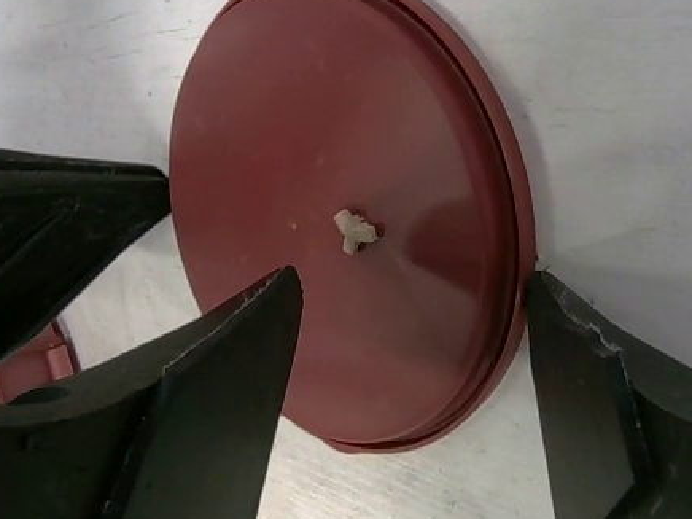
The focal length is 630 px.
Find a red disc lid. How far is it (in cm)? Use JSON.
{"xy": [333, 107], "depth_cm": 16.3}
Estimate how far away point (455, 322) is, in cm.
15.3
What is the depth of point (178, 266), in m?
0.247
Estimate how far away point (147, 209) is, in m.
0.229
